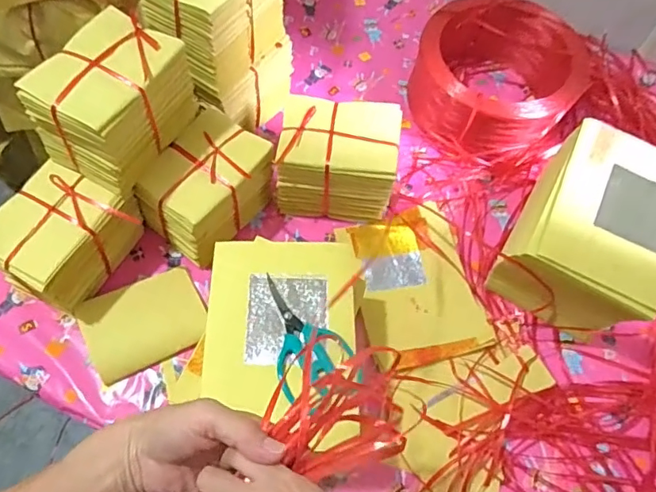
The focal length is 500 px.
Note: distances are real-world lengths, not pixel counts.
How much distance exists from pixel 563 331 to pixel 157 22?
708 mm

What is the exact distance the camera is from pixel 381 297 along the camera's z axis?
730 mm

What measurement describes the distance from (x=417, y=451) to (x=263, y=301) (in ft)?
0.917

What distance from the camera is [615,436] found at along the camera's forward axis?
2.181 feet

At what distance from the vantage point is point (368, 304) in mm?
722

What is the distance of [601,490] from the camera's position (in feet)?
2.063

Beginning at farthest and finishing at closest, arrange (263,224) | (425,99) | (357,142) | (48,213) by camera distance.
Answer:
1. (425,99)
2. (263,224)
3. (357,142)
4. (48,213)

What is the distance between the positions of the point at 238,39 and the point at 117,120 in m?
0.222

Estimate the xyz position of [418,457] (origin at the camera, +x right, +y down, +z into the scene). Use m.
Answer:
(0.112, 0.264, 0.630)

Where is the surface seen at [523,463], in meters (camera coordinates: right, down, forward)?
(0.244, 0.274, 0.641)

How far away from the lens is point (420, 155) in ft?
2.821

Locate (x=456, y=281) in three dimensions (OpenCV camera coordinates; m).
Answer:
(0.186, 0.051, 0.738)

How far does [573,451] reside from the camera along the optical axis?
2.120 ft

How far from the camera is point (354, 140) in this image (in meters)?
0.684

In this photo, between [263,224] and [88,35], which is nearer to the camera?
[88,35]

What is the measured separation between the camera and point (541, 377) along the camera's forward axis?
2.220 ft

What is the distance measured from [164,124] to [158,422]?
16.42 inches

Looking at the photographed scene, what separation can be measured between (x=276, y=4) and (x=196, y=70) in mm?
151

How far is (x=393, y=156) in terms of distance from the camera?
0.681 m

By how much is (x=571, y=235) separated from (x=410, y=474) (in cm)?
35.2

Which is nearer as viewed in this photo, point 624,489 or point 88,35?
point 88,35

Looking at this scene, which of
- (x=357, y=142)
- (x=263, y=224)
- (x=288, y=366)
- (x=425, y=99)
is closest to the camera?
(x=288, y=366)
